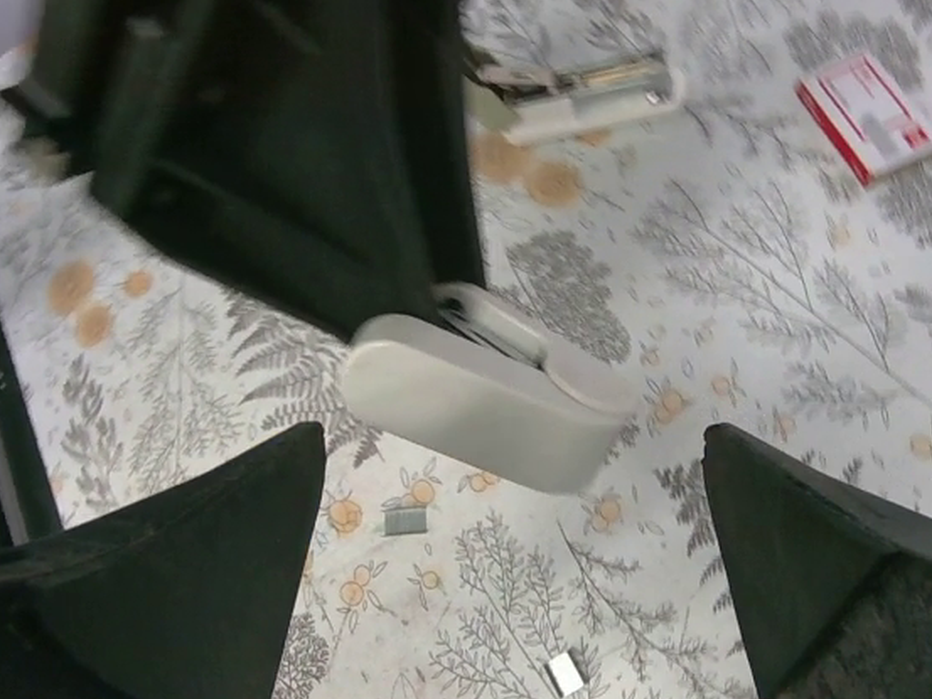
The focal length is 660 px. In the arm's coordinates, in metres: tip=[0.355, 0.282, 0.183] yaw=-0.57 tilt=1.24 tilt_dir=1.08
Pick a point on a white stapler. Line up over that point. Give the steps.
White stapler: at (489, 391)
Going straight down, the gripper lands at: (513, 440)
Gap right in the picture ≈ -0.003 m
Gap up in the picture ≈ 0.009 m
Picture right, in the arm's axes = (cos(yaw), sin(yaw)) = (cos(-0.57), sin(-0.57)) = (0.842, -0.540)
Picture up, in the arm's axes = (-sin(yaw), cos(yaw)) = (0.540, 0.842)
Move = gap right · picture right + gap up · picture up = -0.003 · (0.842, -0.540) + 0.009 · (0.540, 0.842) = (0.002, 0.009) m
Goal = tip + move = (0.355, 0.282) + (0.002, 0.009) = (0.357, 0.291) m
Distance to move = √(0.002² + 0.009²) = 0.009 m
Lined up before moving (within 0.02 m)? 0.009 < 0.02, so yes
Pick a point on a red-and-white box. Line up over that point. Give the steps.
Red-and-white box: at (868, 118)
Going straight down, the gripper lands at: (513, 440)
Gap right in the picture ≈ 0.142 m
Gap up in the picture ≈ 0.191 m
Picture right, in the arm's axes = (cos(yaw), sin(yaw)) = (cos(-0.57), sin(-0.57)) = (0.842, -0.540)
Picture up, in the arm's axes = (-sin(yaw), cos(yaw)) = (0.540, 0.842)
Move = gap right · picture right + gap up · picture up = 0.142 · (0.842, -0.540) + 0.191 · (0.540, 0.842) = (0.223, 0.084) m
Goal = tip + move = (0.355, 0.282) + (0.223, 0.084) = (0.578, 0.366) m
Distance to move = √(0.223² + 0.084²) = 0.238 m
Lined up before moving (within 0.02 m)? 0.238 ≥ 0.02, so no
